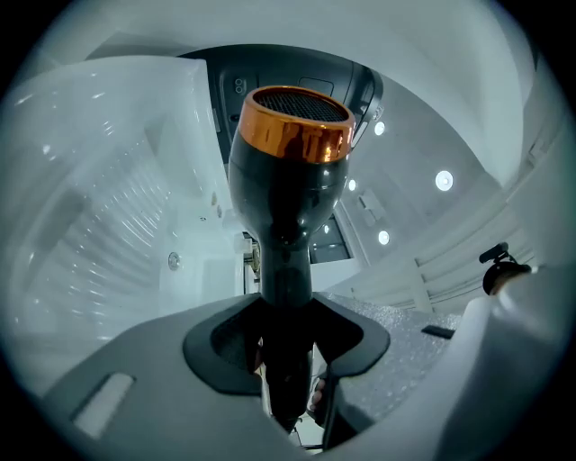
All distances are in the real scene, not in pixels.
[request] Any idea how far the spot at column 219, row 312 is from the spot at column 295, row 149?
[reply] About 4 inches.
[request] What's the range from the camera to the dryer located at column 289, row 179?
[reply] Estimated at 3 inches.
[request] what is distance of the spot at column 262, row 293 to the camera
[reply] Looks like 4 inches.
